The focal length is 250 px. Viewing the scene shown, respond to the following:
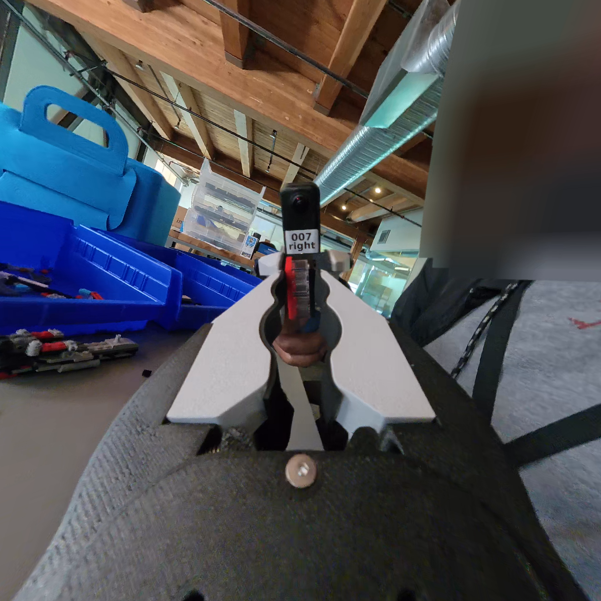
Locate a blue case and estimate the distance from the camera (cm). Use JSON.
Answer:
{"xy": [81, 182], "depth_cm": 52.4}

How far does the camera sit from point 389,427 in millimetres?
62

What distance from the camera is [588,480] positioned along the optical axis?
0.474ft

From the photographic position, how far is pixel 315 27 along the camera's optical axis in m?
2.667

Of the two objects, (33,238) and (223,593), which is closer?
(223,593)

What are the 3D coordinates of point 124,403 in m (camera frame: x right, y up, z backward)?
(-0.164, -0.095, -0.235)

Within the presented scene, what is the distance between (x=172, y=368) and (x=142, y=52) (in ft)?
15.678

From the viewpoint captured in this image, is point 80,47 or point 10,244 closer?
point 10,244

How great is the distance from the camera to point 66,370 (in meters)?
0.239

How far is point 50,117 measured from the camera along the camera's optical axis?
4252 millimetres

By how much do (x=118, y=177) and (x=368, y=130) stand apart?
2611 millimetres

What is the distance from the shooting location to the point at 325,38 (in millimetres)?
2743

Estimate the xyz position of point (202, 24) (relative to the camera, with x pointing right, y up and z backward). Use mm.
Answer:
(-1211, 3427, -3132)

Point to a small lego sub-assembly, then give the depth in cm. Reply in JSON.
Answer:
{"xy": [297, 292], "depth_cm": 14.6}

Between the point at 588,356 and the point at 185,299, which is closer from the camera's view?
the point at 588,356

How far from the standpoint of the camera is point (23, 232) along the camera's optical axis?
0.423m

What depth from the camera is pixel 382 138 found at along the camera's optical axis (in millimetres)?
2470

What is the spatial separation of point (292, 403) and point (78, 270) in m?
0.445

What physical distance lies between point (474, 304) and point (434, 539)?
268 millimetres
